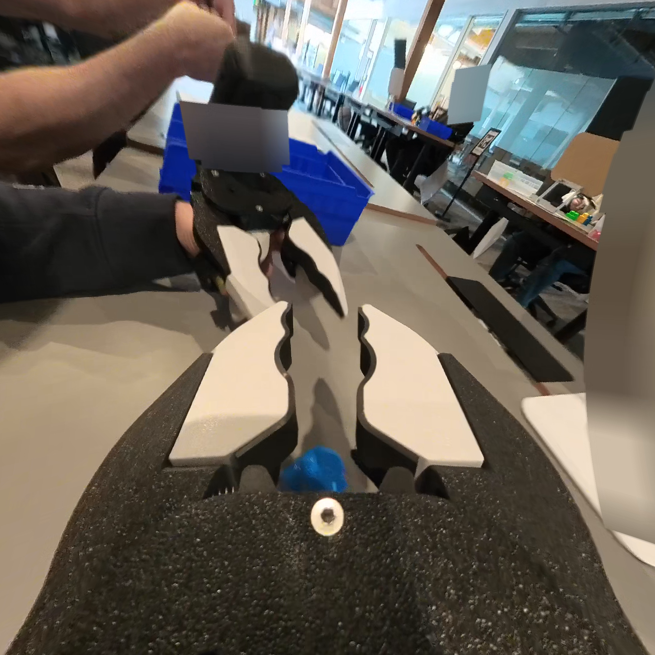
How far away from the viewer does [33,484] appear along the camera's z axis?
154 mm

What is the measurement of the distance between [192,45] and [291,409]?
0.466 m

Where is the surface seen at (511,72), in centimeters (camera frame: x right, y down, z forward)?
(277.1, -384.0, 413.8)

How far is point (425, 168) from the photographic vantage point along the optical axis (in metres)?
3.144

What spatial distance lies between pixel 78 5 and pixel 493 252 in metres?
3.792

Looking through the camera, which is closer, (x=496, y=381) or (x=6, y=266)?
(x=6, y=266)

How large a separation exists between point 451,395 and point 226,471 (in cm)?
6.1

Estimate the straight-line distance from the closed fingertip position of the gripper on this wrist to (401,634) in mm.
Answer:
118

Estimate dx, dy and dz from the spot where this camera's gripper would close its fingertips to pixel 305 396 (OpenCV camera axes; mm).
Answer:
(-20, 73, 108)

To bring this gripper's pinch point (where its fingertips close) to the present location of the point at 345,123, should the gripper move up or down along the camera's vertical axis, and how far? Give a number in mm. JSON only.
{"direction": "up", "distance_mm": 3406}

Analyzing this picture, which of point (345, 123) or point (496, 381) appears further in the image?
point (345, 123)

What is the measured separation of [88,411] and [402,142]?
3.873m

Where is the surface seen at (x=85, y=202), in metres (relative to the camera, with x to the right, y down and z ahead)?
(-0.202, -0.104, 0.229)

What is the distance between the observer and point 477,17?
15.138 ft

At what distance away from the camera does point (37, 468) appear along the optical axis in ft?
0.521

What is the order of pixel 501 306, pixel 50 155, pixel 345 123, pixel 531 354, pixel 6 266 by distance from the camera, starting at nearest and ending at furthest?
pixel 6 266 < pixel 50 155 < pixel 531 354 < pixel 501 306 < pixel 345 123

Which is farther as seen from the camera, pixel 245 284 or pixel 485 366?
pixel 485 366

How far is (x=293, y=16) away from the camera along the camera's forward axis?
190.92 inches

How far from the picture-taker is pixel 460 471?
5.9 centimetres

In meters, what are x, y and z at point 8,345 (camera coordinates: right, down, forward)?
(-0.232, 0.013, 0.200)

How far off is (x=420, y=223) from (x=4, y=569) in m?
0.852

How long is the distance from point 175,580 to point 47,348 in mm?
253

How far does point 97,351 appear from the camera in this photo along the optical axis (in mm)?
218

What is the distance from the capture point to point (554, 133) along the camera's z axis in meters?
3.660

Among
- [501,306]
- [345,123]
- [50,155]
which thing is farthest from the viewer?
[345,123]

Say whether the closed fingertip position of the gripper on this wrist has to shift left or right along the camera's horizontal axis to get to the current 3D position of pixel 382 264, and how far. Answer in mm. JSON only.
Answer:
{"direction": "right", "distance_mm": 102}

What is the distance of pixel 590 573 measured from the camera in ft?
0.148
